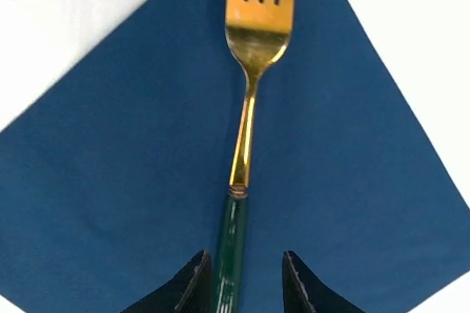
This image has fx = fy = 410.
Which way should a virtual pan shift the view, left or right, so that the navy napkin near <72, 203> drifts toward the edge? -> Right.
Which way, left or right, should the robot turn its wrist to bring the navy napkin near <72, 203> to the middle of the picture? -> Left.
